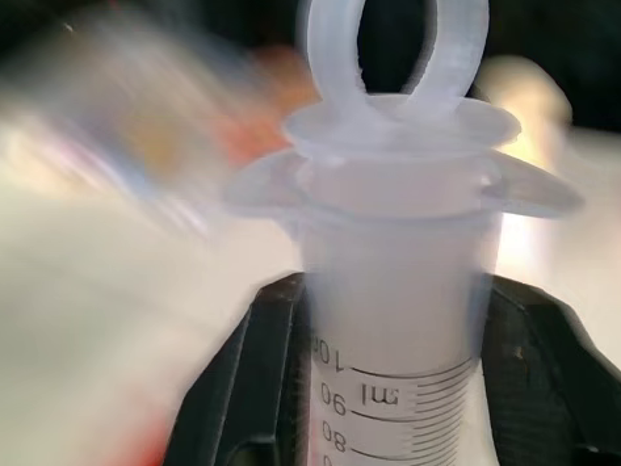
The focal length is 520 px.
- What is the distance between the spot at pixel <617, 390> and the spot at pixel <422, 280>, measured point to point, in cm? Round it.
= 3
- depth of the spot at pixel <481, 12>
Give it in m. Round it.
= 0.07
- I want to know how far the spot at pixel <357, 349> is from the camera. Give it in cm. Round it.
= 8
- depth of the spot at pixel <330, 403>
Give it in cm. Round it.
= 9
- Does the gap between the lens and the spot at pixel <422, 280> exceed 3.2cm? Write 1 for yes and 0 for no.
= 1
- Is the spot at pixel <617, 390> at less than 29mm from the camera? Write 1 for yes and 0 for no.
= 0
